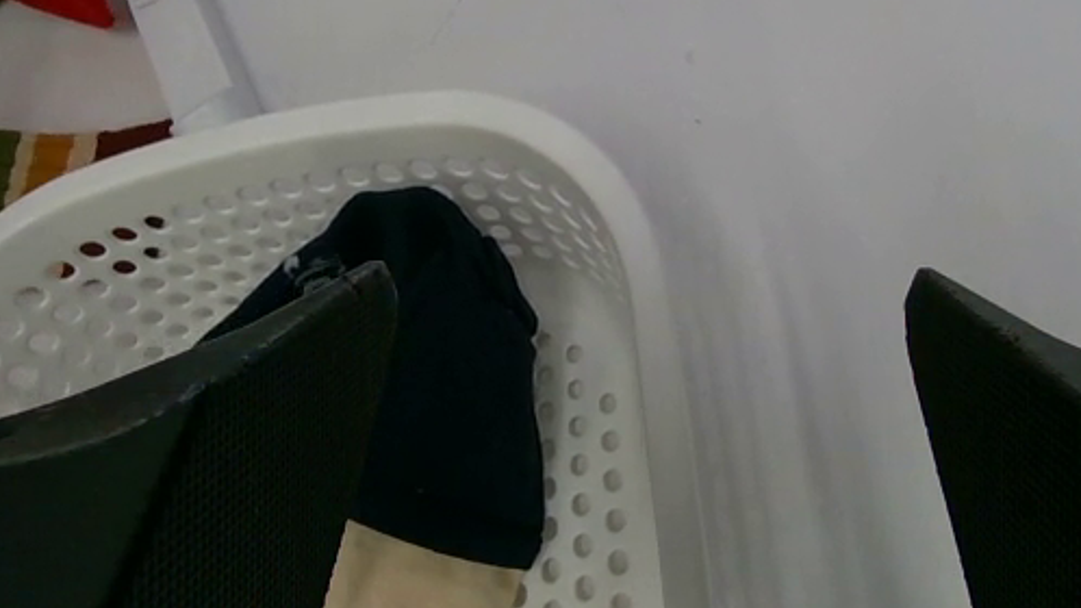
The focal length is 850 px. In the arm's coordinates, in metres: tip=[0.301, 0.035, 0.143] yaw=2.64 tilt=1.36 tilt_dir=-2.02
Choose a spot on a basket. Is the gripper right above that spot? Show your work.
Basket: at (103, 272)
Where the gripper would land: (762, 435)
Gap right in the picture ≈ -0.201 m
Gap up in the picture ≈ 0.048 m
Picture right, in the arm's axes = (cos(yaw), sin(yaw)) = (cos(2.64), sin(2.64)) = (-0.877, 0.481)
Picture up, in the arm's axes = (-sin(yaw), cos(yaw)) = (-0.481, -0.877)
Move = gap right · picture right + gap up · picture up = -0.201 · (-0.877, 0.481) + 0.048 · (-0.481, -0.877) = (0.153, -0.139) m
Goal = tip + move = (0.301, 0.035) + (0.153, -0.139) = (0.454, -0.104) m
Distance to move = √(0.153² + (-0.139)²) = 0.207 m
Lined up (within 0.02 m)? 0.207 ≥ 0.02, so no
